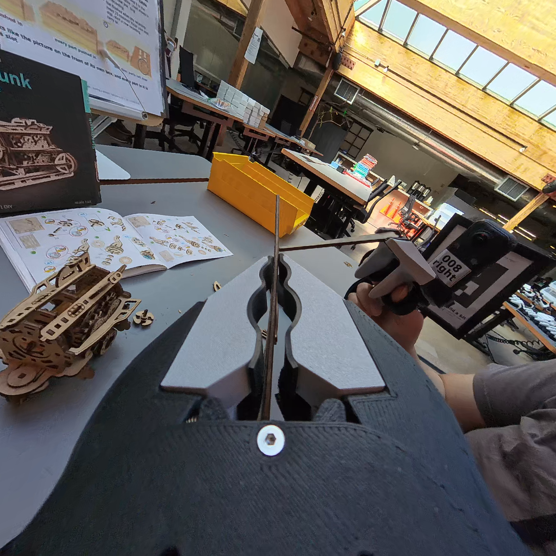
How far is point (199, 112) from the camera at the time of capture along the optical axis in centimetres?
229.2

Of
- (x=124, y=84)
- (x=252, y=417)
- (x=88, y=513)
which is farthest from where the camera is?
(x=124, y=84)

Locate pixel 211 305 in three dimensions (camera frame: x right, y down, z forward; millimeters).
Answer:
(-27, 11, 94)

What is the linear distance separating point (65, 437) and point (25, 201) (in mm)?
306

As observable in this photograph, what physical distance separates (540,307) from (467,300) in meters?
3.041

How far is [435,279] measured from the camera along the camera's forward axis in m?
0.211

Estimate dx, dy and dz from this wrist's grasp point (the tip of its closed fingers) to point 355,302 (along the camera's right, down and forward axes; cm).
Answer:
(9.6, 4.4, 13.3)

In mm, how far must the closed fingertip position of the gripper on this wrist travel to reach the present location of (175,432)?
114

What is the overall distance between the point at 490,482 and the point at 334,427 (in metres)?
0.418

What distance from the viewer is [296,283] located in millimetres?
106

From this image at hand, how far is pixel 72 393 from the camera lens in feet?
0.668

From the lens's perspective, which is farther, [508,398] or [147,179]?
[147,179]

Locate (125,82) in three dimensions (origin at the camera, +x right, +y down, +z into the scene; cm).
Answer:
(-26.8, -34.3, 41.0)

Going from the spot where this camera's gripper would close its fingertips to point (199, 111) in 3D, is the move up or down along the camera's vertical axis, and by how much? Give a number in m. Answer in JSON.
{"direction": "up", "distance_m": 1.605}

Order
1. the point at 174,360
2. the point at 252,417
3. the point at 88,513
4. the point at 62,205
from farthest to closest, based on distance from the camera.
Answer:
the point at 62,205 → the point at 252,417 → the point at 174,360 → the point at 88,513

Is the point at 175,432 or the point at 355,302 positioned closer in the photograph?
the point at 175,432

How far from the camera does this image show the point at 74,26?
332 mm

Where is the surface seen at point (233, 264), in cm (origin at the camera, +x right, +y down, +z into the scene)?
(-8.8, -2.7, 46.5)

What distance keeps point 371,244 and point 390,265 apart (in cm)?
454.3

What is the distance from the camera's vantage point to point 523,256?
61.8 centimetres

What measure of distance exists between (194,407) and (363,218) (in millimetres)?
3363

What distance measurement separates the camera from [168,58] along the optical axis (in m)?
2.800

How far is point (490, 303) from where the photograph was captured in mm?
673

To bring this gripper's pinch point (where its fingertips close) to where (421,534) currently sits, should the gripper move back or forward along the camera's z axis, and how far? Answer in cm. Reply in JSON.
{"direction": "back", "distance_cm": 11.4}

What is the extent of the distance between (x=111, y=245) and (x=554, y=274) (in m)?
6.971

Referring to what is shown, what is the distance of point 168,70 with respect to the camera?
8.965 ft

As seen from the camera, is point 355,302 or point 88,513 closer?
point 88,513
